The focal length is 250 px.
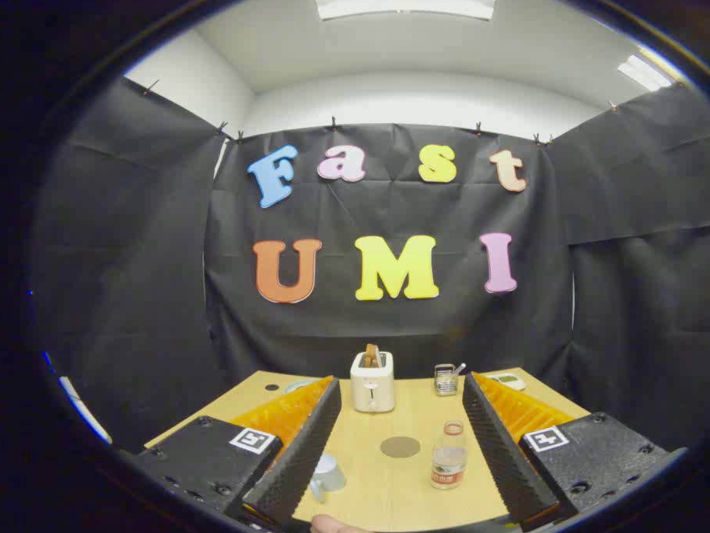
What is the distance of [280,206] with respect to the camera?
1173mm

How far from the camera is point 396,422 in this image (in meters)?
0.581

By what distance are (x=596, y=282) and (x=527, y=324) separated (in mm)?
434

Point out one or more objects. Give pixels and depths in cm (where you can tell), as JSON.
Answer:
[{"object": "toaster", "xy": [372, 381], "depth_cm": 65.0}, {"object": "wooden counter", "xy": [393, 499]}, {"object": "pale cup", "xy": [326, 476]}, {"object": "round brown coaster", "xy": [400, 447], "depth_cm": 45.7}, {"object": "small wire basket", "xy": [446, 380]}]

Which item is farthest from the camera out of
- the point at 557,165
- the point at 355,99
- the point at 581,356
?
the point at 355,99

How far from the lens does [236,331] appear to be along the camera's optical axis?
3.629 ft

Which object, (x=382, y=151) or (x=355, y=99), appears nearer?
(x=382, y=151)

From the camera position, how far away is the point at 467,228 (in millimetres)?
1052

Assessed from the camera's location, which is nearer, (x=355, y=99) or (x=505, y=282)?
(x=505, y=282)

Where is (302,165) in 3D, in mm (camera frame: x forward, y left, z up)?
(1196, 285, 588)

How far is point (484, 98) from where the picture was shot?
47.60 inches

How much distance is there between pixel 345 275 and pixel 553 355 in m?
1.116

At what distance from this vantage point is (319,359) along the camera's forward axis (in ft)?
3.393

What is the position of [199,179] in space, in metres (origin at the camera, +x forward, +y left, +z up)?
(1.117, 0.869, 0.540)

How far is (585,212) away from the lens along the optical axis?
0.838 meters

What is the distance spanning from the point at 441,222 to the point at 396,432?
955 mm

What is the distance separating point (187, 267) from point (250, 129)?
1.104m

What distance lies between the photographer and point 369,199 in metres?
1.123
